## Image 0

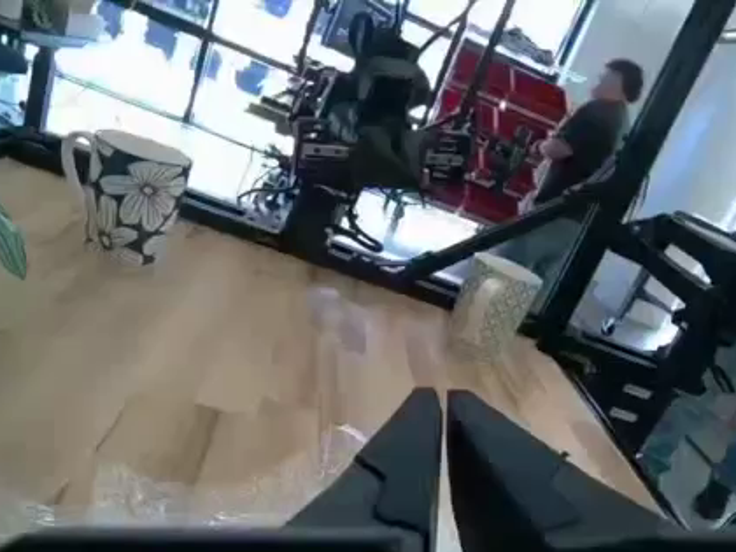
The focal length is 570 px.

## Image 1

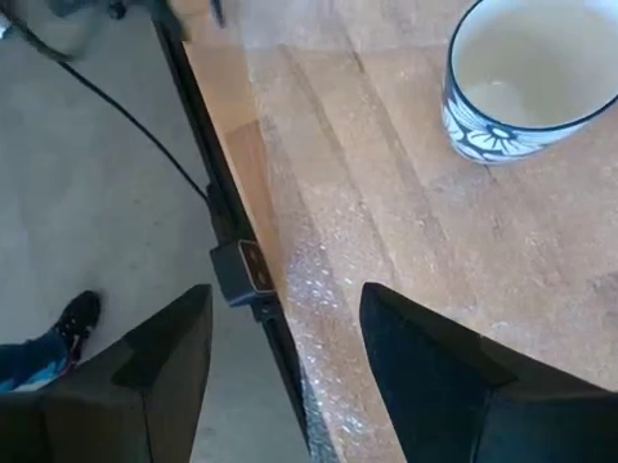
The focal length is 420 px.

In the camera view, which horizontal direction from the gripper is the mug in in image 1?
right
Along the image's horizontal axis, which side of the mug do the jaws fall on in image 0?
right
